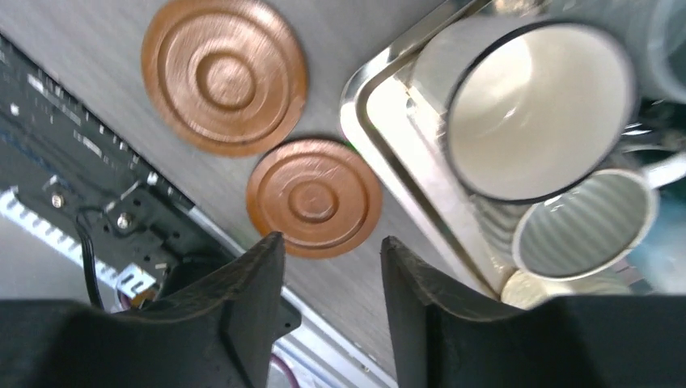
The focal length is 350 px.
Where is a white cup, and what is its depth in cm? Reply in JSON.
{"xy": [522, 80], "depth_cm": 24.6}
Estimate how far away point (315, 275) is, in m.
0.331
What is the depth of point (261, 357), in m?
0.106
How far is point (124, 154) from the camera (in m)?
0.268
